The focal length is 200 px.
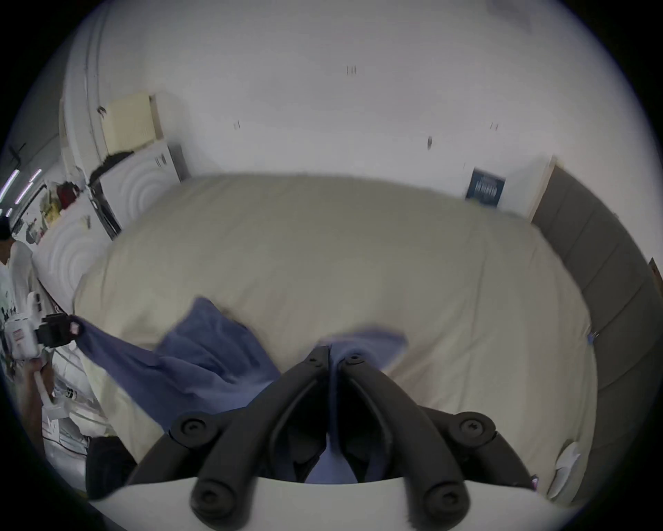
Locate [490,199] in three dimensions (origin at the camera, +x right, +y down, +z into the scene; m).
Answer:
(0.752, -0.312, 0.694)

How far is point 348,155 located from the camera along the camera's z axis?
80.7 centimetres

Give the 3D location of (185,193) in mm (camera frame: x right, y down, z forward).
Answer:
(-798, -396, 828)

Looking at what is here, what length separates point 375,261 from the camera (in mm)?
430

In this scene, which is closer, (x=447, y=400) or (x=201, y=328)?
(x=447, y=400)

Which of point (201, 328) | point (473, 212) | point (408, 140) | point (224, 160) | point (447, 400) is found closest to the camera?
point (447, 400)

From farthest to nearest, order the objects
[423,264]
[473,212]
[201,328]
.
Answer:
[473,212]
[423,264]
[201,328]

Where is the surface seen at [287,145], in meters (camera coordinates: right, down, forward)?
(-0.222, -0.603, 0.851)

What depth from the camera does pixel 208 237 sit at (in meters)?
0.524

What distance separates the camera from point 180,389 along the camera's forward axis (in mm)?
209

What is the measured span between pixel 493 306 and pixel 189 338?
622 millimetres

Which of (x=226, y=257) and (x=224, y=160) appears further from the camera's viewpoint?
(x=224, y=160)

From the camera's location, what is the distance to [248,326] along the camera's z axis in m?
0.328

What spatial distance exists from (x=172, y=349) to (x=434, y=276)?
556mm

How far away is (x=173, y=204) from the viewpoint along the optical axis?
2.429 ft

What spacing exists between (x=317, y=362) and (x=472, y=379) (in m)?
0.319

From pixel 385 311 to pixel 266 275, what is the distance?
0.839 ft

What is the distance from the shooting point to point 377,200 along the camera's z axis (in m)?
0.636

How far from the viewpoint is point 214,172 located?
109.2cm

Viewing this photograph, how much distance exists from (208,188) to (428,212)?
1.003m

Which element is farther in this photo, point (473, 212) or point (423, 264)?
point (473, 212)

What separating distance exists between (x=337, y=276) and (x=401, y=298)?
0.451 feet

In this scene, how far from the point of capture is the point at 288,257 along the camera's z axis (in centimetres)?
44.8
